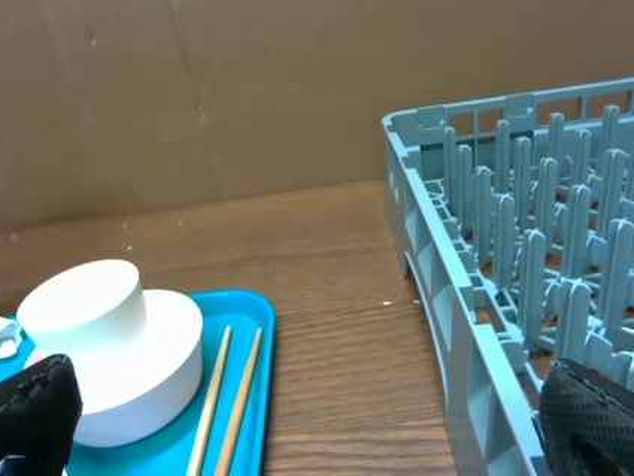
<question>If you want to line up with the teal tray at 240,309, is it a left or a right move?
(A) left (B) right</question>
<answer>A</answer>
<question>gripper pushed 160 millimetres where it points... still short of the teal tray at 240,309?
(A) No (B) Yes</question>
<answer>B</answer>
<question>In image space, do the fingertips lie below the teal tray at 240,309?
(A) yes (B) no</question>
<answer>A</answer>
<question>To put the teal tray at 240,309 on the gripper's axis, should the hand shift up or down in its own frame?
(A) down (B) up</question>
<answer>A</answer>
